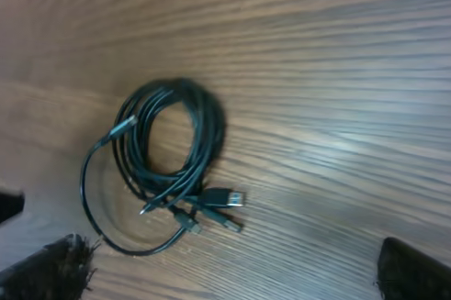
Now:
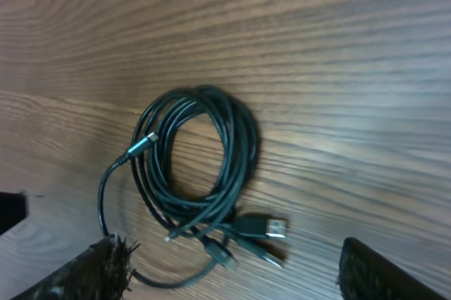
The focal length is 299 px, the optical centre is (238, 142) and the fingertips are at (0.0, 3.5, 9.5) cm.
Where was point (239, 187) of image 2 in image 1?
[204, 164]
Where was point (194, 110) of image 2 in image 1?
[170, 99]
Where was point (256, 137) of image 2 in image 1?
[222, 123]
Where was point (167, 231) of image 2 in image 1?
[141, 204]
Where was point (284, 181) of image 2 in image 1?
[244, 160]
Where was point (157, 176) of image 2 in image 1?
[135, 155]
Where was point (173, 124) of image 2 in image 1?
[151, 111]
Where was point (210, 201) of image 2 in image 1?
[180, 176]
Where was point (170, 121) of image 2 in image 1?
[148, 108]
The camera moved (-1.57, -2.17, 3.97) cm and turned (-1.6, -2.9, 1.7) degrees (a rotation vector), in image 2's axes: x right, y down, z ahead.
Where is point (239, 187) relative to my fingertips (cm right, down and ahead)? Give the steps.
Match in image 1: (204, 164)
Lens distortion: small
Without the rotation = (204, 164) rotated by (1.6, 2.9, -1.7) degrees = (220, 156)
Shift in y = 156 - 187 = -31 px
Pixels from centre = 156 - 142 = 14 px
Depth = (focal length × move down - pixels from centre × move ahead) / shift = (299 × (-2.17) - 14 × 3.97) / (-31) = (-648.83 - 55.58) / (-31) = -704.41 / (-31) = 22.7 cm
Right of the camera = (x - centre x) × depth / focal length = (239 - 238) × 22.7 / 299 = 0.1 cm
Down from the camera = (y - centre y) × depth / focal length = (187 - 142) × 22.7 / 299 = 3.4 cm
Offset = (right, down, depth) - fingertips = (0.1, 3.4, 22.7) - (0.0, 3.5, 9.5) = (0.1, -0.1, 13.2) cm
Between the fingers? no
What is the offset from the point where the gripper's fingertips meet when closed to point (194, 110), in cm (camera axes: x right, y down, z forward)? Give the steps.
Match in image 1: (170, 99)
Lens distortion: small
Without the rotation = (170, 99) rotated by (1.6, 2.9, -1.7) degrees = (184, 93)
Shift in y = 93 - 110 = -17 px
Pixels from centre = 93 - 142 = -49 px
Depth = (focal length × move down - pixels from centre × move ahead) / shift = (299 × (-2.17) - (-49) × 3.97) / (-17) = (-648.83 - (-194.53)) / (-17) = -454.3 / (-17) = 26.7 cm
Right of the camera = (x - centre x) × depth / focal length = (194 - 238) × 26.7 / 299 = -3.9 cm
Down from the camera = (y - centre y) × depth / focal length = (110 - 142) × 26.7 / 299 = -2.9 cm
Offset = (right, down, depth) - fingertips = (-3.9, -2.9, 26.7) - (0.0, 3.5, 9.5) = (-3.9, -6.4, 17.2) cm
Between the fingers? no
